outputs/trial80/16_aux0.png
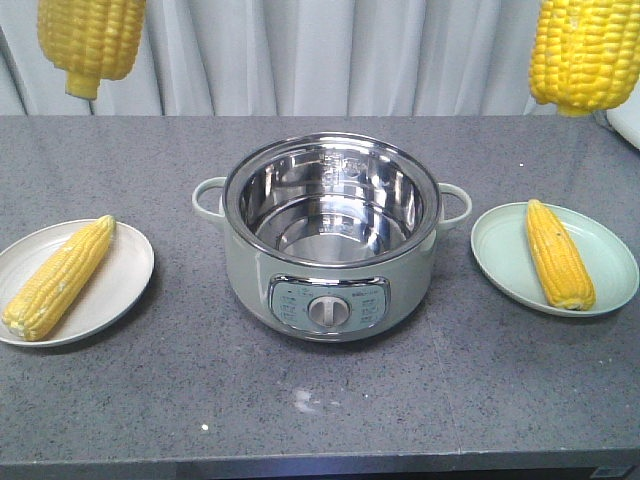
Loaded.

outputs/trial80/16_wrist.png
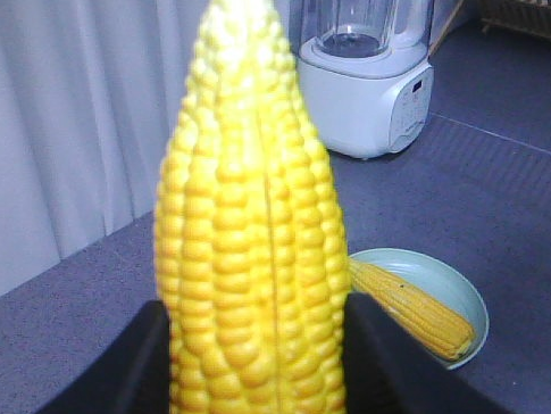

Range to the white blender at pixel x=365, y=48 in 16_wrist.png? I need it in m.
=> Depth: 0.913 m.
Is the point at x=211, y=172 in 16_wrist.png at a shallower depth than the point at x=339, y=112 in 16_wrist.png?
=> yes
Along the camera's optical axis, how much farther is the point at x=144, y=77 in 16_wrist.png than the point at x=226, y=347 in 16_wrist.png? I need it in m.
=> Roughly 0.624 m farther from the camera.
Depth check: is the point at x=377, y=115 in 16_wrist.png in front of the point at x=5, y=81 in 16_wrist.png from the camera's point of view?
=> no
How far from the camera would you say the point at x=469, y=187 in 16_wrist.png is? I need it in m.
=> Close to 0.881 m.
